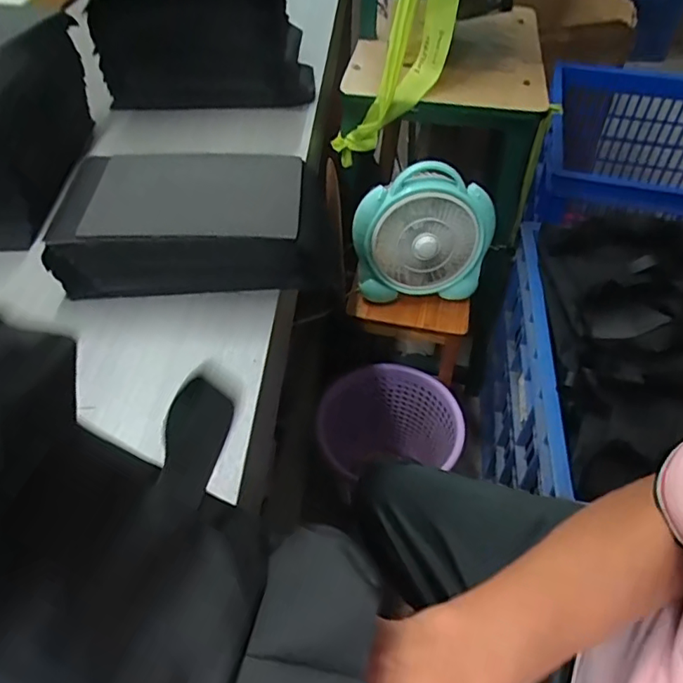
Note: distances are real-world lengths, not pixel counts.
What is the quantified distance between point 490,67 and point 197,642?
0.97 metres

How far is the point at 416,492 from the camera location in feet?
2.05

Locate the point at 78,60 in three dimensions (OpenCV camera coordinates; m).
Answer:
(-0.371, -0.396, 0.785)

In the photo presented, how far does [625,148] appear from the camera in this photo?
5.469 ft

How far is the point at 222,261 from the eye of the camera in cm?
57.9

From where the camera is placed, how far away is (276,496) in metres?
1.04

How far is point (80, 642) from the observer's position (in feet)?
0.76

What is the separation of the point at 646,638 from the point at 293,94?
2.677 feet

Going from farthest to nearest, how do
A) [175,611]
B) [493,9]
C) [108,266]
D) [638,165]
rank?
[638,165]
[493,9]
[108,266]
[175,611]

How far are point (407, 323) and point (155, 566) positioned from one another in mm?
777

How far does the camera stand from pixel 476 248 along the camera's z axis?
95.3cm

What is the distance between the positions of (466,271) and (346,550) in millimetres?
757

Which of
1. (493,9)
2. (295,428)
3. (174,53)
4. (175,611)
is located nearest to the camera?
(175,611)

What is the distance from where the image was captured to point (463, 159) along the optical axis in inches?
50.93

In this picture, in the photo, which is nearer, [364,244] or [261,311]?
[261,311]

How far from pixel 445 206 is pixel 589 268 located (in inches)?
10.32

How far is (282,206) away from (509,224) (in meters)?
1.10

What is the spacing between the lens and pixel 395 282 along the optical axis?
0.99 metres

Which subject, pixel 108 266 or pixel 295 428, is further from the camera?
pixel 295 428

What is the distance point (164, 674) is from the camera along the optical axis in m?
0.24

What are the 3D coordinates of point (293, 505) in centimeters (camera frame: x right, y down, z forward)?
(-9.1, 31.1, 105.5)

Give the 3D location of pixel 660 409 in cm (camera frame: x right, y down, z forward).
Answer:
(44.3, 9.4, 77.3)

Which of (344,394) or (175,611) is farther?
(344,394)
